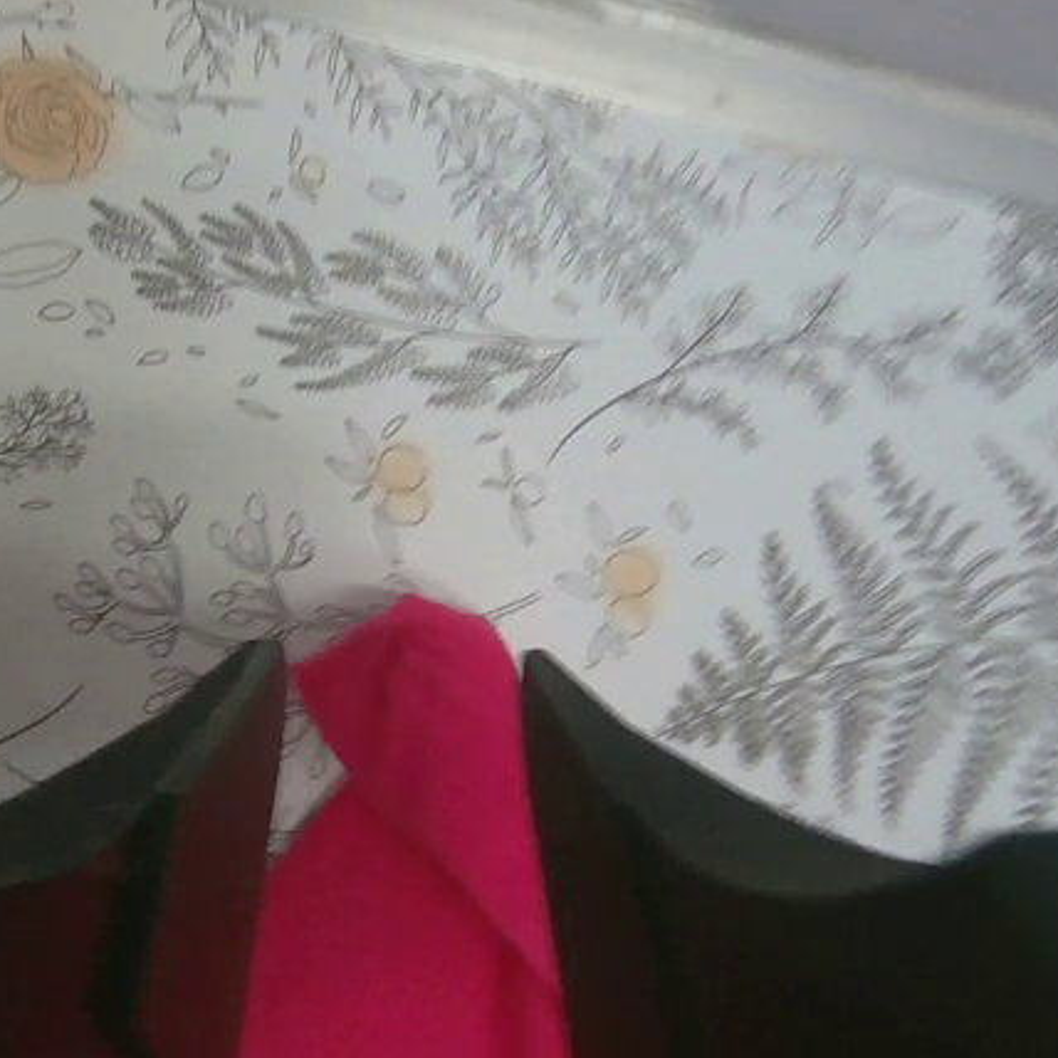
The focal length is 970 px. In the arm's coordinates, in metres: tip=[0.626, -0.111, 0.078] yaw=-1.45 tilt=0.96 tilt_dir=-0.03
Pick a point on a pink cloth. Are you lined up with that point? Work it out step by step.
Pink cloth: at (404, 1012)
Where the gripper would land, going straight down: (347, 657)
Gap right in the picture ~ 0.015 m
Gap up in the picture ~ -0.075 m
Picture right, in the arm's axes = (cos(yaw), sin(yaw)) = (cos(-1.45), sin(-1.45)) = (0.121, -0.993)
Picture up, in the arm's axes = (-sin(yaw), cos(yaw)) = (0.993, 0.121)
Move = gap right * picture right + gap up * picture up = 0.015 * (0.121, -0.993) + (-0.075) * (0.993, 0.121) = (-0.073, -0.024) m
Goal = tip + move = (0.626, -0.111) + (-0.073, -0.024) = (0.553, -0.135) m
Length of the move = sqrt((-0.073)**2 + (-0.024)**2) = 0.077 m
Lined up (within 0.02 m)? 0.077 >= 0.02, so no
